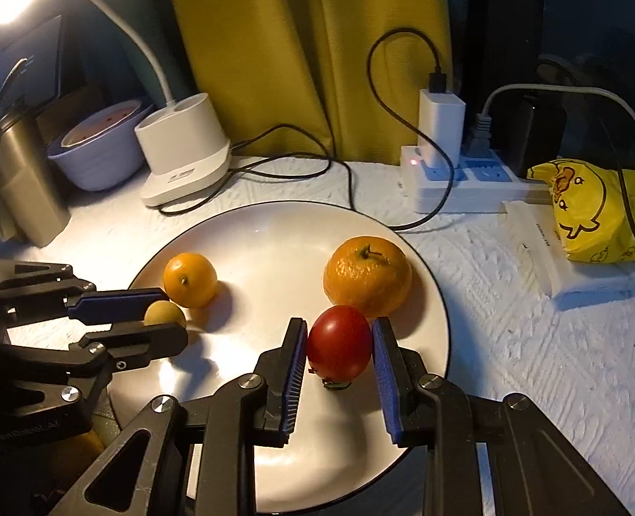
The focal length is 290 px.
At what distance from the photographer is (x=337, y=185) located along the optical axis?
257 millimetres

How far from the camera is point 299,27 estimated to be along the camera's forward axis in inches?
7.47

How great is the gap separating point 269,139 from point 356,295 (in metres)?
0.24

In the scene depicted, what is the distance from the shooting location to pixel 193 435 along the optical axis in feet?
0.22

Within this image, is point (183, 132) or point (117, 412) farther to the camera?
point (183, 132)

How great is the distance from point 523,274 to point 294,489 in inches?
7.19

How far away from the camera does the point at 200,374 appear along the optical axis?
0.14m

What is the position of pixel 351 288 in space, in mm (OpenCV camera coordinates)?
(15, 14, 133)

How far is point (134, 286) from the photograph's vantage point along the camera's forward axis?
15.5cm

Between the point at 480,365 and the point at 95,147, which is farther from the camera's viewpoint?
the point at 95,147

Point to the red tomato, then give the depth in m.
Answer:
(339,342), 0.111 m

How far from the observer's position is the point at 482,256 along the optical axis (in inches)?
6.99

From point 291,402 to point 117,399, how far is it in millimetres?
105

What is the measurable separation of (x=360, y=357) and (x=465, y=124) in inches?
8.59

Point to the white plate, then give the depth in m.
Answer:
[266,241], 0.191 m

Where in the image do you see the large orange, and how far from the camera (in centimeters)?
(367, 274), 13.1 centimeters

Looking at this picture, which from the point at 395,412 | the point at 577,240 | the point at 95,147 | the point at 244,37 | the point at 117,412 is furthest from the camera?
the point at 95,147

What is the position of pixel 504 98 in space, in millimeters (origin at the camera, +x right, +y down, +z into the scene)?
(148, -128, 174)

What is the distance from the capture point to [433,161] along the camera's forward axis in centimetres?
21.0

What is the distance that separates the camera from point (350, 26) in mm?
182
